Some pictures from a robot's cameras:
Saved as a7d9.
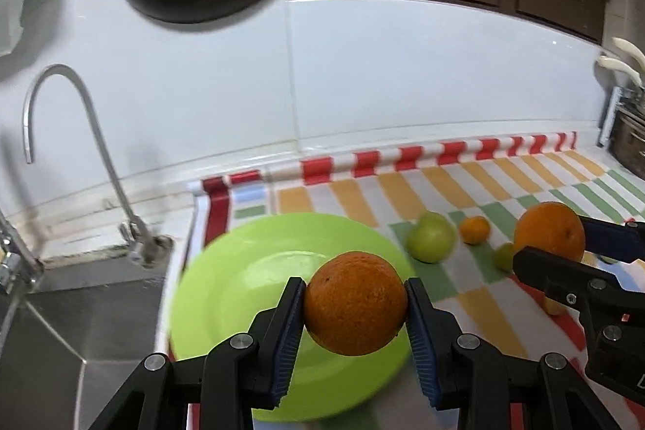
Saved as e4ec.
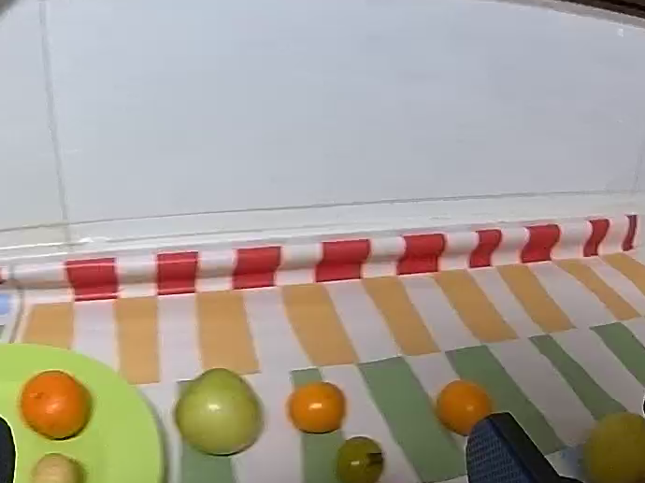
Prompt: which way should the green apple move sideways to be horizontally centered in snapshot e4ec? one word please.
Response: right

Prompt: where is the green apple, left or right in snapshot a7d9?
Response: right

